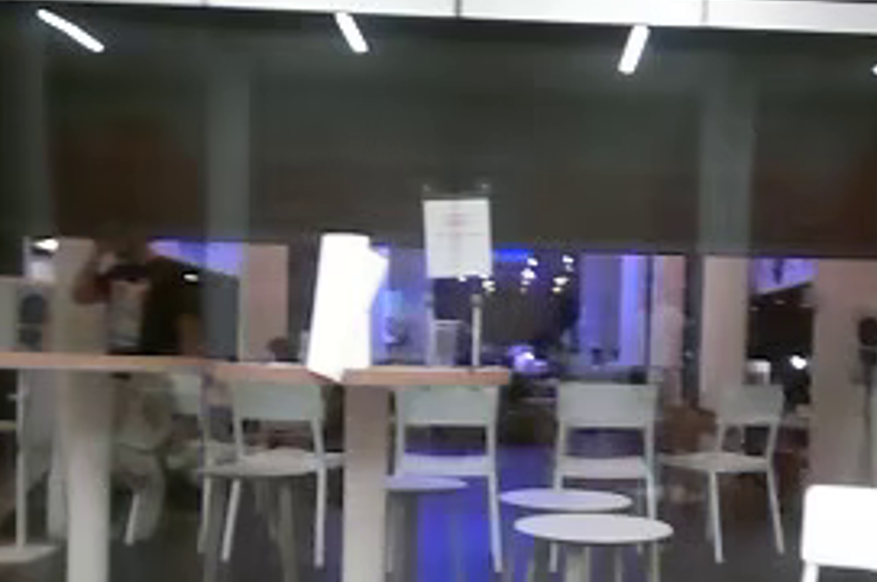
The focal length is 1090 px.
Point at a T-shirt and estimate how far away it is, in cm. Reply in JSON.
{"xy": [150, 289], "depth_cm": 282.9}
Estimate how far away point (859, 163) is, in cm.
295.7
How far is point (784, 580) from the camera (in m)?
3.082
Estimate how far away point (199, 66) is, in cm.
276.6
